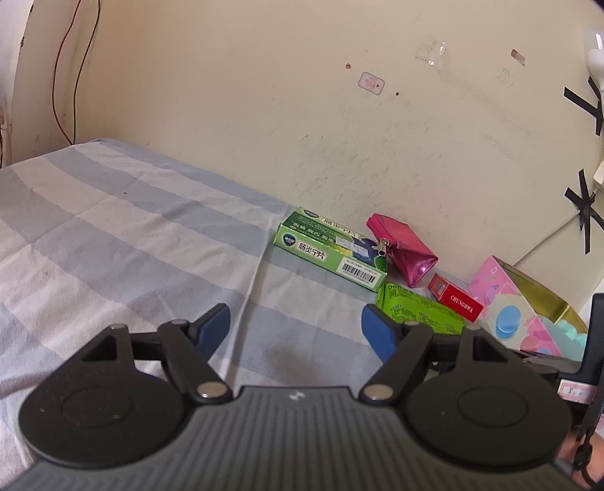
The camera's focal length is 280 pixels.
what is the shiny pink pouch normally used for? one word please storage
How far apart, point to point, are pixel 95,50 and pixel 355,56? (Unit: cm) 48.8 cm
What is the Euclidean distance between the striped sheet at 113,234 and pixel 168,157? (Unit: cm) 24.5 cm
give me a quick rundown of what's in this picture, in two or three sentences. a black gripper with blue fingertips is in front of a flat surface covered with a grey and white striped cloth. a green box, a pink pouch, a green packet and a small red box are grouped together near a plain wall. there are wires at the upper left, and black tape stuck to the wall on the right.
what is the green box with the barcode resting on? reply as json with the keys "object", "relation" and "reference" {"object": "green box", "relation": "on", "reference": "striped cloth"}
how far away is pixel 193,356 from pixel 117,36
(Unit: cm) 57.0 cm
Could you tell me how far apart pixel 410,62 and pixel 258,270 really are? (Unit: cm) 34.7 cm
